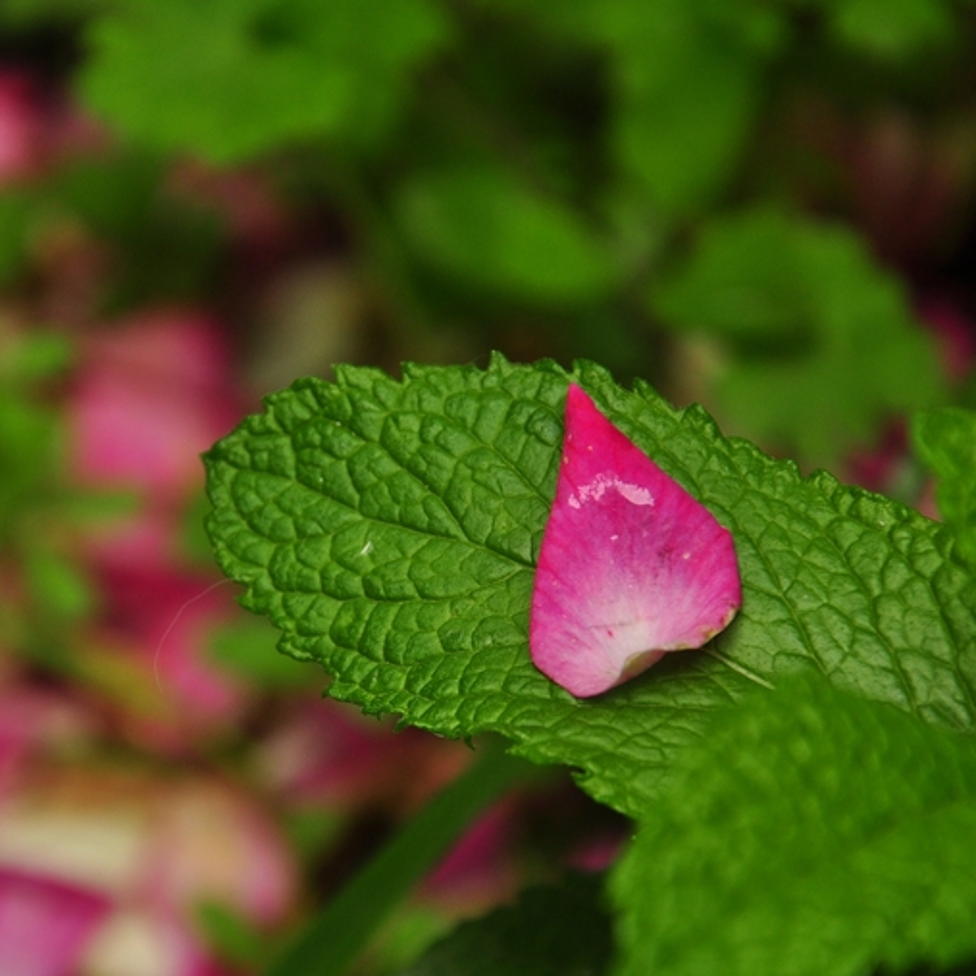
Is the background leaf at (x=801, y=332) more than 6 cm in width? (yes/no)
No.
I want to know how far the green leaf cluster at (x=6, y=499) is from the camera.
About 24.6 cm.
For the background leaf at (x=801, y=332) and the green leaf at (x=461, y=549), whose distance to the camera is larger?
The background leaf.
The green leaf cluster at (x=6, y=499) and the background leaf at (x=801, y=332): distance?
About 8.5 cm.
